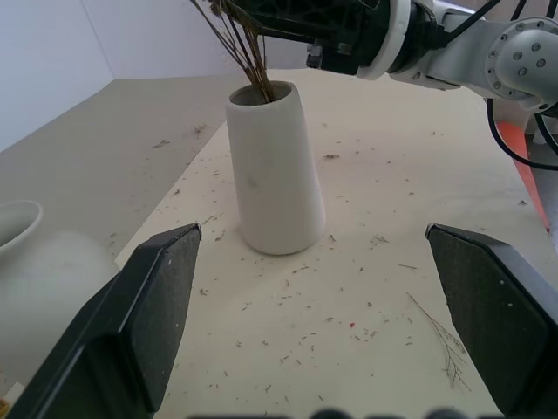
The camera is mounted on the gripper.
Prompt: Next, the distance between the surface at x=52, y=271 and the surface at x=398, y=155. Answer in cm. Answer in JSON.
Response: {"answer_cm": 36.2}

Prompt: What's the distance to the surface at x=52, y=271 from the camera position, in cm? Answer in JSON.
Response: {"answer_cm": 18.1}

Prompt: How far do you reckon the surface at x=472, y=47 is from the surface at x=98, y=317, in cm? Answer in JSON.
Response: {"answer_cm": 29.3}

